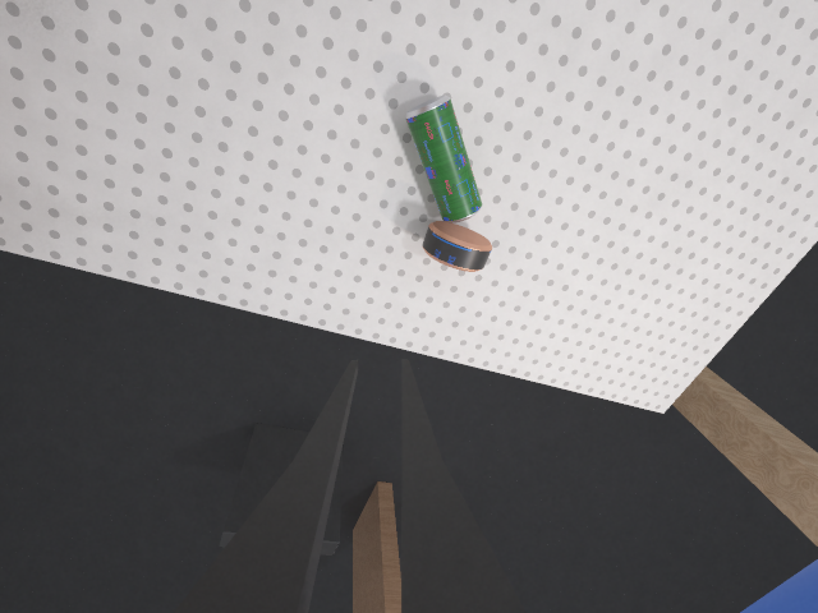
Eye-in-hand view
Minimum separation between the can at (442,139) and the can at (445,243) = 0.5 centimeters
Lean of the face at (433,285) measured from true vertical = 90°
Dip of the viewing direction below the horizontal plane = 60°
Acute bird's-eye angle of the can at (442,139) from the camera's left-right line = 68°
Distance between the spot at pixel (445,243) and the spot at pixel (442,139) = 11.2 centimeters
